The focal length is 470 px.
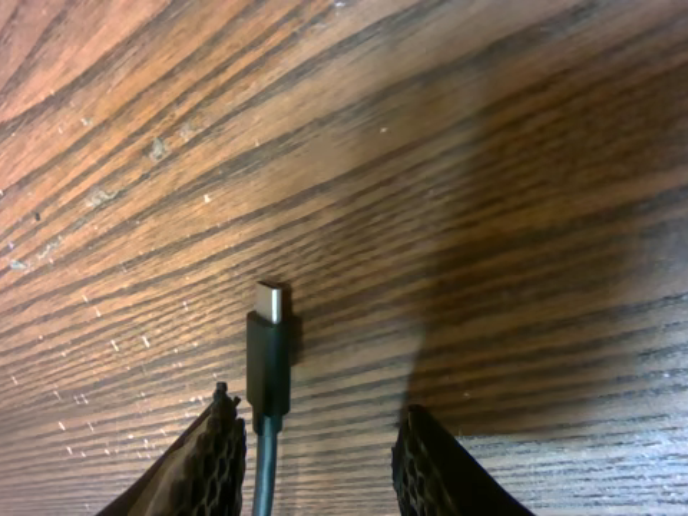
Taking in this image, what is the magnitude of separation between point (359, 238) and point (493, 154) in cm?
2.8

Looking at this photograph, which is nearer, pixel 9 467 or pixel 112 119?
pixel 112 119

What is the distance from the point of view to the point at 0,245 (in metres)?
0.129

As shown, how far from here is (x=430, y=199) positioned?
3.18 inches

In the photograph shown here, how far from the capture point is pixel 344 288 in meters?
0.093

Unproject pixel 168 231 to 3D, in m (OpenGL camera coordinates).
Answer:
(-0.040, 0.006, -0.105)

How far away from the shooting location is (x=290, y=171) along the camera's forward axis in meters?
0.088

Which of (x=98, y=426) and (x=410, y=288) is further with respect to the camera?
(x=98, y=426)

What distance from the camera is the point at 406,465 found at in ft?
0.309

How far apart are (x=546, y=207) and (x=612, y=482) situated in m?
0.055

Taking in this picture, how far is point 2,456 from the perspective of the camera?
0.587 feet

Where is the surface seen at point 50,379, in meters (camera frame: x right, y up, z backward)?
(-0.094, -0.039, -0.145)

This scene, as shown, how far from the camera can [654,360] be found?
77 millimetres

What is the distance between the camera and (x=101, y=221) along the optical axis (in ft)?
0.364

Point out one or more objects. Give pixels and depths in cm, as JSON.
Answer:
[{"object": "charger", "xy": [270, 356], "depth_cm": 10.1}]

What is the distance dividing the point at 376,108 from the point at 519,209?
2.9cm

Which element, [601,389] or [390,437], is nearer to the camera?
[601,389]

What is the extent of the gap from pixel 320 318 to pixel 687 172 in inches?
2.63
